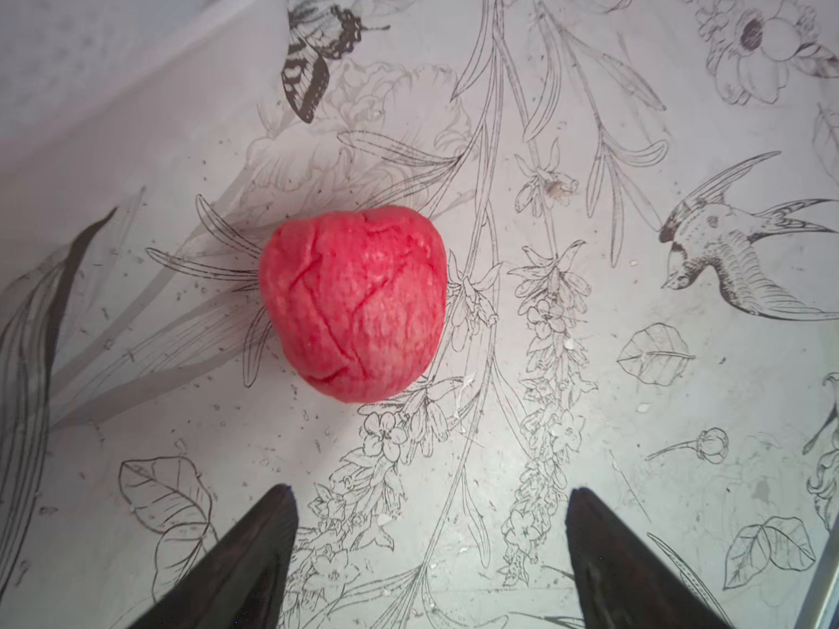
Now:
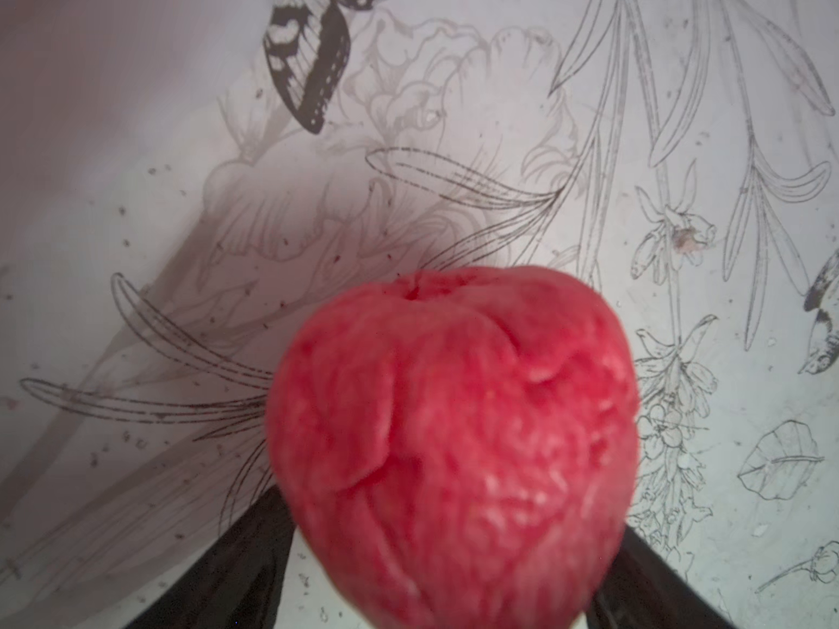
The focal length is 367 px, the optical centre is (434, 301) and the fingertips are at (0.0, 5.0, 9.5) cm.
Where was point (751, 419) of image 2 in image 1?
[624, 318]
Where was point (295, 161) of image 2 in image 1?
[297, 138]
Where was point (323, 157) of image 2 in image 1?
[313, 135]
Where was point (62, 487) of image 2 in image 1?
[161, 310]
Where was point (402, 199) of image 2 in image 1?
[358, 159]
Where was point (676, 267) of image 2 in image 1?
[549, 206]
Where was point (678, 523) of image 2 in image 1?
[568, 391]
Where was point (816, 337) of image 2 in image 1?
[673, 262]
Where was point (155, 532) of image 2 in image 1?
[207, 344]
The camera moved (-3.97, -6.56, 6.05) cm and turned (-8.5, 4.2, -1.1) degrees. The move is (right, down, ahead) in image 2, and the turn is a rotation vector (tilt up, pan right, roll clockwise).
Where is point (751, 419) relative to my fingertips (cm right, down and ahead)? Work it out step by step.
Same point in image 1: (624, 318)
Lens distortion: small
Corrected for the turn = (624, 318) rotated by (8.5, -4.2, 1.1) degrees = (592, 267)
Shift in x = 592 - 751 = -159 px
Pixels from centre = 592 - 434 = 158 px
Depth = (focal length × move right - pixels from centre × move ahead) / shift = (367 × (-3.97) - 158 × 6.05) / (-159) = (-1456.99 - 955.9) / (-159) = -2412.89 / (-159) = 15.2 cm
Right of the camera ≈ 13.3 cm
Down from the camera ≈ 4.6 cm
From the fingertips = (right, down, depth) - fingertips = (13.3, 4.6, 15.2) - (0.0, 5.0, 9.5) = (13.3, -0.4, 5.7) cm
Between the fingers? no
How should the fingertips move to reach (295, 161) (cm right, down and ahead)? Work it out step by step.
Same point in image 1: (297, 138)
Lens distortion: small, but non-square pixels can throw off triangulation
Estimated depth ≈ 10.0 cm
Right of the camera ≈ -3.8 cm
Down from the camera ≈ -3.6 cm
From the fingertips = (right, down, depth) - fingertips = (-3.8, -3.6, 10.0) - (0.0, 5.0, 9.5) = (-3.8, -8.6, 0.5) cm
Between the fingers? no
